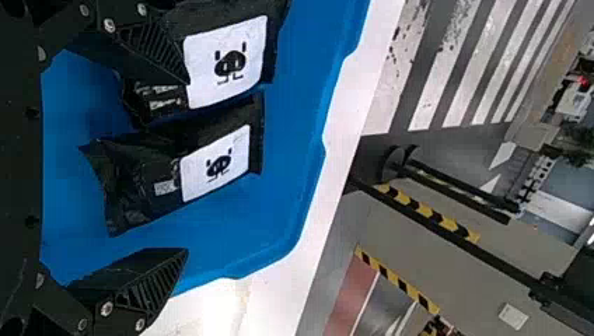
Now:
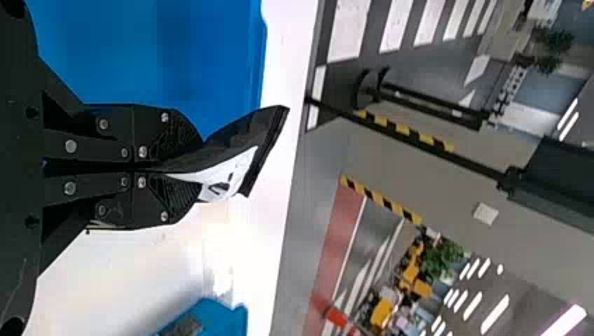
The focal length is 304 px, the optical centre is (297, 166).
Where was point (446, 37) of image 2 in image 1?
[474, 122]
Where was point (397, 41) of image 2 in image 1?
[426, 121]
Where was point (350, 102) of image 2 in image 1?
[375, 176]
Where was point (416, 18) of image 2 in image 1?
[447, 103]
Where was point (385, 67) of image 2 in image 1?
[413, 145]
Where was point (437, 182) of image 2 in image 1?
[459, 272]
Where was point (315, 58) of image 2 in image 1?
hidden
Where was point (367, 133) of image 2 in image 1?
[385, 210]
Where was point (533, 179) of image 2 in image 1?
[574, 296]
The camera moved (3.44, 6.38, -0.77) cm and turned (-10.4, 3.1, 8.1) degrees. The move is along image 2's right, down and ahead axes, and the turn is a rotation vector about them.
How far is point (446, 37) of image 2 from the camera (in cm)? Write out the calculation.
Match in image 1: (474, 122)
Lens distortion: small
Corrected for the turn = (474, 122) rotated by (10.4, -3.1, -8.1) degrees = (449, 41)
Shift in y = 41 - 37 = 4 px, too small to triangulate
Depth ~ 358.5 cm
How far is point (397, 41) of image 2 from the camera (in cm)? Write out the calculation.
Match in image 1: (426, 121)
Lens distortion: small
Corrected for the turn = (426, 121) rotated by (10.4, -3.1, -8.1) degrees = (401, 47)
Shift in y = 47 - 41 = 6 px, too small to triangulate
Depth ~ 254.7 cm
